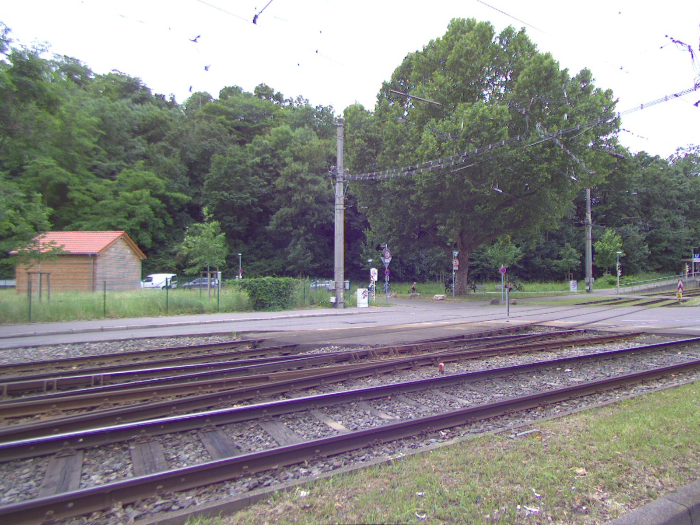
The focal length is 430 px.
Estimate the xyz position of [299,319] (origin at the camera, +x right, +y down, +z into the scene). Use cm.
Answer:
(-200, 219, 1733)

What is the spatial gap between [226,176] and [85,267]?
76.1ft

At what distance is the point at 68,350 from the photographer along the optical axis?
31.8ft

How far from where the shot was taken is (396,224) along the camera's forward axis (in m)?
39.8

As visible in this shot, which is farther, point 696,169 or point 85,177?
point 696,169

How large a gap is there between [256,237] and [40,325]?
4012cm

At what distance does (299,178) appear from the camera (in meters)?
54.5

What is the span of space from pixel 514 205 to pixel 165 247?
39784 millimetres

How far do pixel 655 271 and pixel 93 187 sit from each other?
71581mm

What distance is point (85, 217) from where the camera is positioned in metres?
51.0

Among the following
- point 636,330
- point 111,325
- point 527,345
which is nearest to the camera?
point 527,345

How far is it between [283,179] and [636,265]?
4839 centimetres

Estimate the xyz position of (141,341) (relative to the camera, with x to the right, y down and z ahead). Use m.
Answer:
(-5.10, 1.85, 10.82)

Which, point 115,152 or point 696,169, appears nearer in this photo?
point 115,152

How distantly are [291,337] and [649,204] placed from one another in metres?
67.0

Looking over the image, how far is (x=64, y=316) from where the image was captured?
18.5m

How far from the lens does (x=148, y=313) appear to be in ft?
66.4

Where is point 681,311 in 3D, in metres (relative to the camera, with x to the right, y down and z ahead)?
(15.10, 2.14, 18.84)

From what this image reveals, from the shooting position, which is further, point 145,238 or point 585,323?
point 145,238

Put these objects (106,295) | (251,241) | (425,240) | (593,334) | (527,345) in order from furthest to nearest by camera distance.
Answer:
(251,241) > (425,240) > (106,295) > (593,334) > (527,345)

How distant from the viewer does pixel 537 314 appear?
56.9 ft

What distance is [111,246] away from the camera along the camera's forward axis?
33.3 meters

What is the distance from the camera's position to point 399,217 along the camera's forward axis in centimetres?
3744
